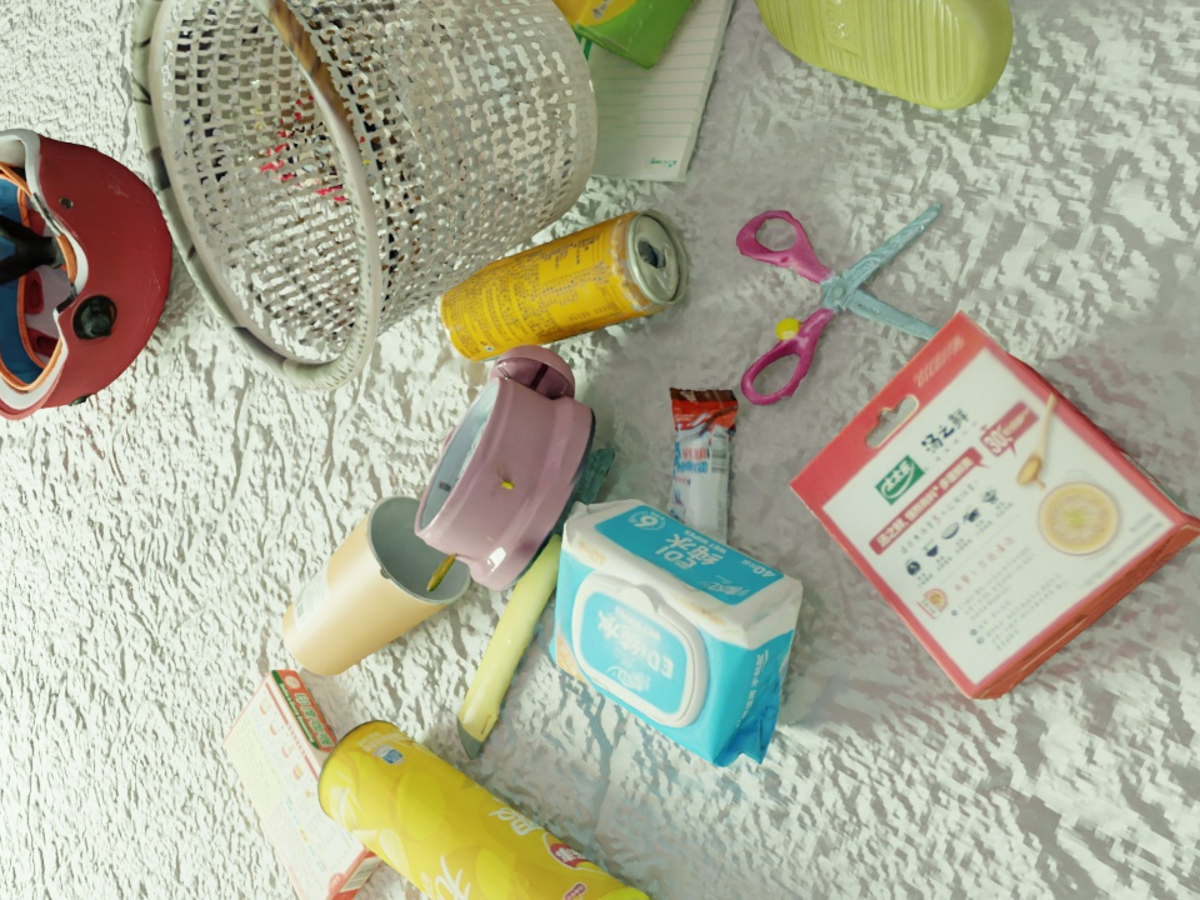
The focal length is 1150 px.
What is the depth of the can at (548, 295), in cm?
67.3
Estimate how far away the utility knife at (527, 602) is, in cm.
68.2
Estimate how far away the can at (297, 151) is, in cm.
83.0
